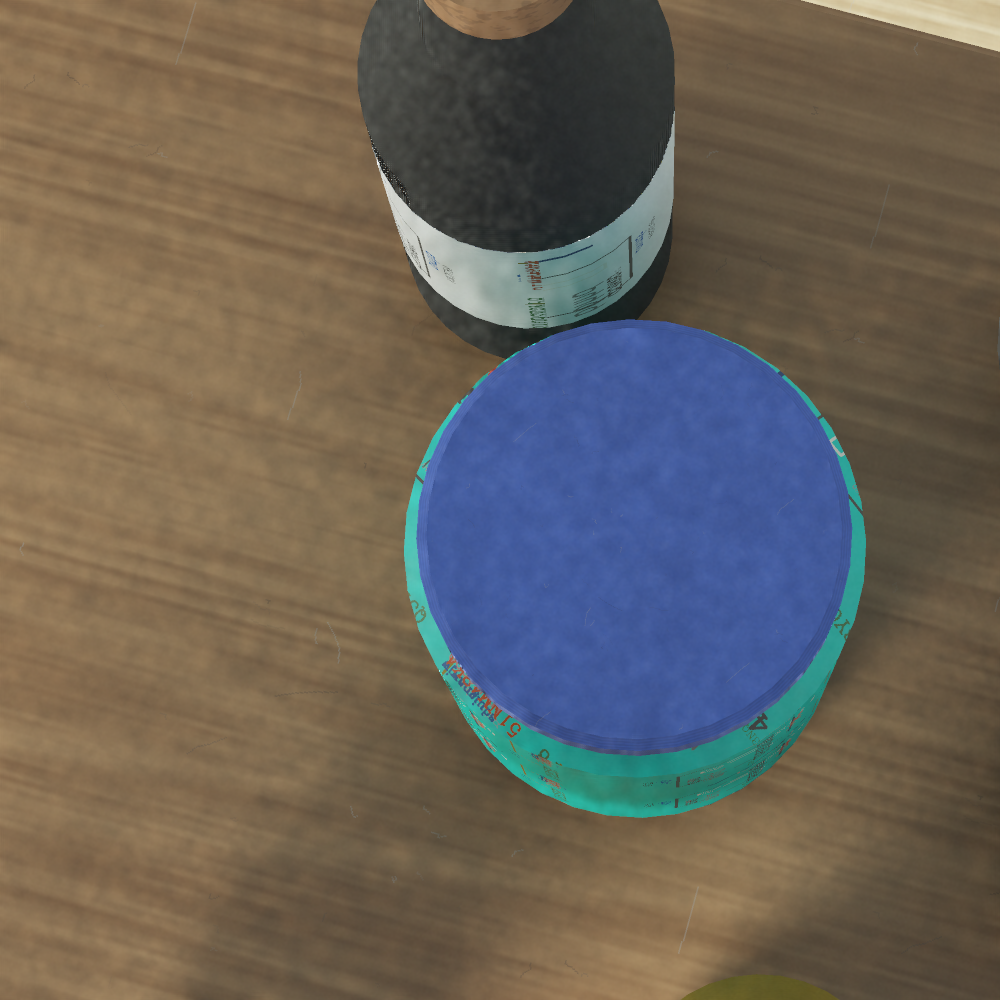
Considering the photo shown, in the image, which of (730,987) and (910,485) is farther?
(910,485)

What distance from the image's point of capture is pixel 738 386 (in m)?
0.70

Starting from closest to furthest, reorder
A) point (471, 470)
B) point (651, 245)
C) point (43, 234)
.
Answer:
point (471, 470)
point (651, 245)
point (43, 234)

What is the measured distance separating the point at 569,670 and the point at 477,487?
0.04m

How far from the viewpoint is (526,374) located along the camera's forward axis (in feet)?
2.30

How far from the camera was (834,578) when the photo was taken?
2.269ft

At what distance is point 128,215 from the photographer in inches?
33.54

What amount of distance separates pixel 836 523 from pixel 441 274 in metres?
0.12

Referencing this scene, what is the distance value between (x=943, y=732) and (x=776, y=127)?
141 mm

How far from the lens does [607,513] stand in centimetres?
69.5

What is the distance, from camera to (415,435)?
33.14 inches

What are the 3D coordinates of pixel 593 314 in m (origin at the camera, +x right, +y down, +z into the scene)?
(0.020, -0.039, 0.803)

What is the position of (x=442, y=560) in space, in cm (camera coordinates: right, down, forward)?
(-1.1, 1.1, 69.5)

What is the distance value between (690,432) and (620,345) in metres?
0.02

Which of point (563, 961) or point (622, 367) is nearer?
point (622, 367)

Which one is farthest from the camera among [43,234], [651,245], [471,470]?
[43,234]

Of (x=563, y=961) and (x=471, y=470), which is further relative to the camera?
(x=563, y=961)

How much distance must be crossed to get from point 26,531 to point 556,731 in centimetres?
19.4

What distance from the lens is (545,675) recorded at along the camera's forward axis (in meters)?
0.69

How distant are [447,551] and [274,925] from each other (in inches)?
6.33

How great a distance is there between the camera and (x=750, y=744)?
70.7cm

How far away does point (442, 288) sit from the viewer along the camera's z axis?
0.80 meters

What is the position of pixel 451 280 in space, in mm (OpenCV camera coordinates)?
(-10, -45, 777)
